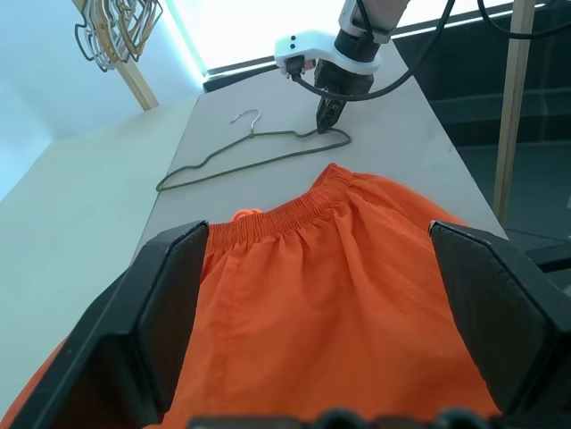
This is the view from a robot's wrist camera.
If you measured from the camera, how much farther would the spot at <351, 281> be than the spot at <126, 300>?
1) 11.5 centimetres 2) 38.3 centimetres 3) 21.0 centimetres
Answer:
3
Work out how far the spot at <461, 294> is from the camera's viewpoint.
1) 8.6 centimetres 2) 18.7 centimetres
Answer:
1
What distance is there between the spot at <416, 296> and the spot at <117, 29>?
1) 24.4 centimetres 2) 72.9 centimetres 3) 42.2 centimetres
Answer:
2
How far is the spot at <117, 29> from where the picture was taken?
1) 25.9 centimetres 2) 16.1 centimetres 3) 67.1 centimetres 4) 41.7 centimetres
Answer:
3
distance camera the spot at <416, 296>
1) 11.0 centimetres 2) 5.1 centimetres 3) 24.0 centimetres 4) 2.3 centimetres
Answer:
3
